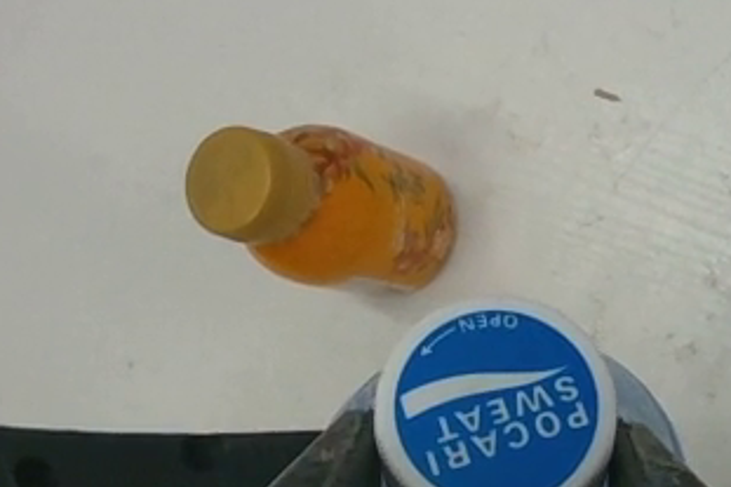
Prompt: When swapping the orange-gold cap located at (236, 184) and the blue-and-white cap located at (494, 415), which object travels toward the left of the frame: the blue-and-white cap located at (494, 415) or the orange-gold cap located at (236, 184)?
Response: the blue-and-white cap

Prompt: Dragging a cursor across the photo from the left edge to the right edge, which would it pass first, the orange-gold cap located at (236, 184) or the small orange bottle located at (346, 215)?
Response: the orange-gold cap

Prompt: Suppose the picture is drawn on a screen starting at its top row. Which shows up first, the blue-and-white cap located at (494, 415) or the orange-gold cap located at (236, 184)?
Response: the orange-gold cap

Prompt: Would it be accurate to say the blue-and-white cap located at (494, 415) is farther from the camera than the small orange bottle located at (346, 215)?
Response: no

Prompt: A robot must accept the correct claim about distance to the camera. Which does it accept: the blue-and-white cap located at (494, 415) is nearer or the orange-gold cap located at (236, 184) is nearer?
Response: the blue-and-white cap is nearer

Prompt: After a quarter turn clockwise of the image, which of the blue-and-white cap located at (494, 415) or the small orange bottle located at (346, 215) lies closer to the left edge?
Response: the blue-and-white cap

